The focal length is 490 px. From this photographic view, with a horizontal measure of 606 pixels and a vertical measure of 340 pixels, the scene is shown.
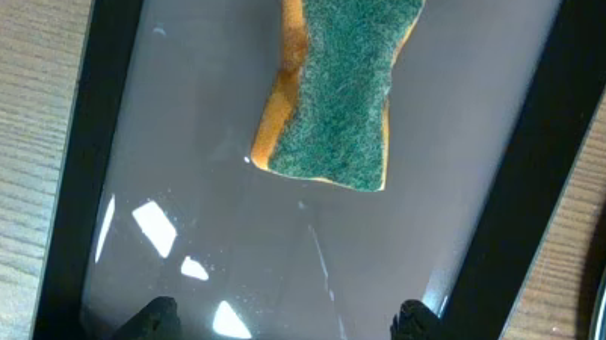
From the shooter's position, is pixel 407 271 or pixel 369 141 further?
pixel 407 271

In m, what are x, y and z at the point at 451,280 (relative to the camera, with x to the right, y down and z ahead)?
(0.073, 0.054, 0.246)

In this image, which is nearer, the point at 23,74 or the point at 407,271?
the point at 23,74

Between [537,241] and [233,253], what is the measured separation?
0.132m

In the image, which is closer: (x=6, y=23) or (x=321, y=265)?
(x=6, y=23)

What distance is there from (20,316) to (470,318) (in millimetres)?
213

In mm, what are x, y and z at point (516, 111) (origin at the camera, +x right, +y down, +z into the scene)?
(97, -27, 225)

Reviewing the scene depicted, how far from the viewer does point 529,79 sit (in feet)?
0.726

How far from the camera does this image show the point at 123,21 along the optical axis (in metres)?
0.184

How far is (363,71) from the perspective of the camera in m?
0.184

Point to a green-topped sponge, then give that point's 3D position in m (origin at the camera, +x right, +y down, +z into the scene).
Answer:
[340,68], at (0.014, -0.038, 0.184)

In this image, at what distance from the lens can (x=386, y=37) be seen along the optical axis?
18.1 cm

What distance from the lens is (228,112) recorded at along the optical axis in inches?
8.40

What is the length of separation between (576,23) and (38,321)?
0.816ft

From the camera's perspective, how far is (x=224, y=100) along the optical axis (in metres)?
0.212

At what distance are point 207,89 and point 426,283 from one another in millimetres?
140

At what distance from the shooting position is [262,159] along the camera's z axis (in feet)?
0.651

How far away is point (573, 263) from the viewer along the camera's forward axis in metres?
0.257
